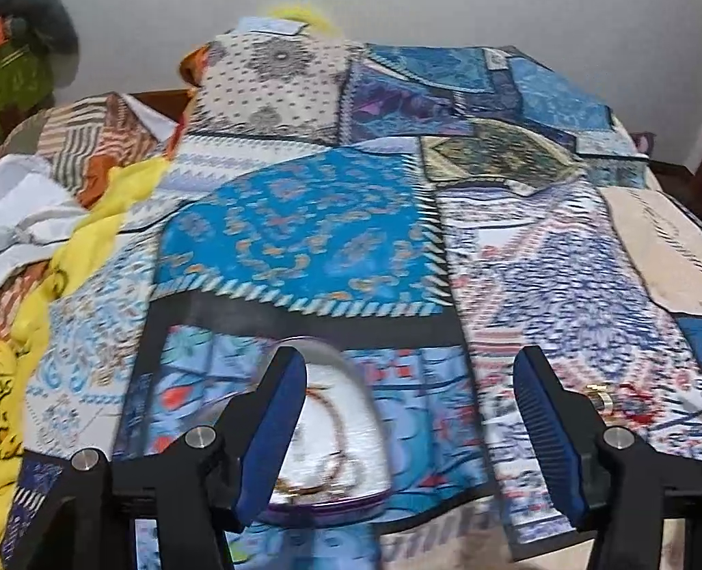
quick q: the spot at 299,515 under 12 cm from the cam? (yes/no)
No.
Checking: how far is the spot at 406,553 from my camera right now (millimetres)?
170 mm.
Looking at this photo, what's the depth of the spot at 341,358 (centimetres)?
22.6 cm.
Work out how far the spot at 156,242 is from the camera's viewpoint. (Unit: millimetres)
301 mm.
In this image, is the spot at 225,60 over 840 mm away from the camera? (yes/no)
No.
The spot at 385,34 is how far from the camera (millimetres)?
1298 mm.
